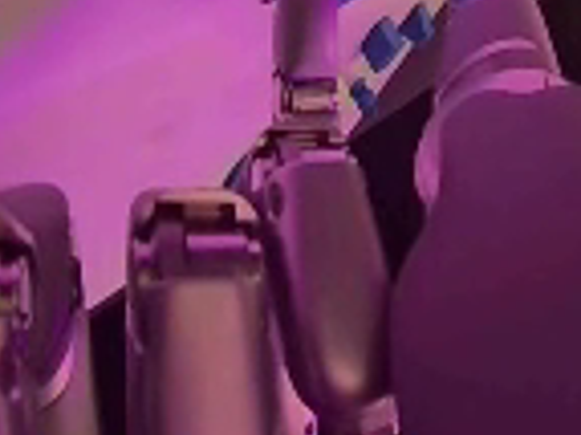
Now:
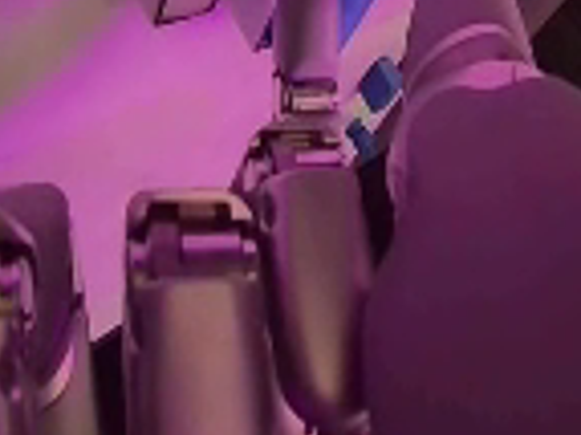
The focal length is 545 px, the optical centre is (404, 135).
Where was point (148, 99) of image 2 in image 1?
[162, 51]
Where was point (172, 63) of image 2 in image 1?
[188, 13]
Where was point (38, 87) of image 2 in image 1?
[63, 36]
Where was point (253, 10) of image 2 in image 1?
out of view
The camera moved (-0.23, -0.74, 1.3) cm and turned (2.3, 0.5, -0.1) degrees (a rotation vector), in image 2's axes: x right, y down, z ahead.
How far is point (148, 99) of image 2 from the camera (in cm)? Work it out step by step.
Same point in image 1: (162, 51)
Lens distortion: too large to triangulate
Estimated depth ≈ 17.4 cm
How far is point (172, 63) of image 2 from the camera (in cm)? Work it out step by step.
Same point in image 1: (188, 13)
Lens distortion: too large to triangulate
Estimated depth ≈ 16.9 cm
